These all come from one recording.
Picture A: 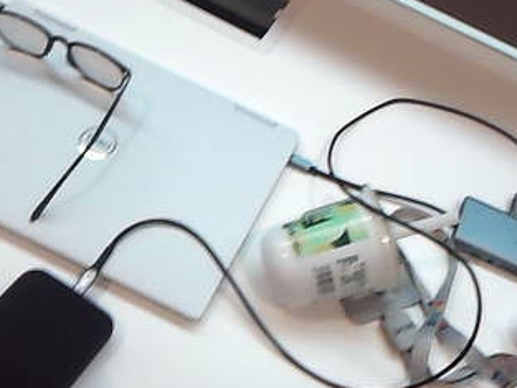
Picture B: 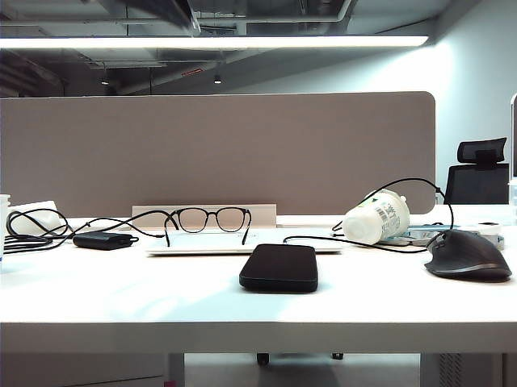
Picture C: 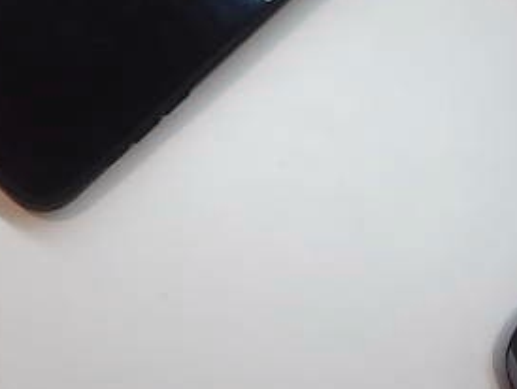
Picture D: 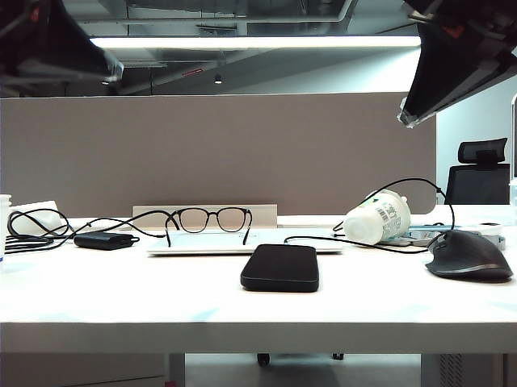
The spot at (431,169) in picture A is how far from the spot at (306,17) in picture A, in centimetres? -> Around 21.6 cm.
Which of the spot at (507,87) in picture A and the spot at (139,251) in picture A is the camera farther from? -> The more distant is the spot at (507,87) in picture A.
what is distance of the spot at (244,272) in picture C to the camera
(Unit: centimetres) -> Estimated at 28.0 cm.
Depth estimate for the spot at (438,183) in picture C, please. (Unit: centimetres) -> Around 30.4 cm.
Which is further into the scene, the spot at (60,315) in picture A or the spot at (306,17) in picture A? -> I'd go with the spot at (306,17) in picture A.
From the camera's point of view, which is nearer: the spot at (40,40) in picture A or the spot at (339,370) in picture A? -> That's the spot at (339,370) in picture A.
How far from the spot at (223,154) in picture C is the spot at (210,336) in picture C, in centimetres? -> Approximately 6.1 cm.
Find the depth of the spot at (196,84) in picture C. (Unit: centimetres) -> Approximately 28.8 cm.
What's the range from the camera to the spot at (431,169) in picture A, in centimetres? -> 71.0 cm from the camera.
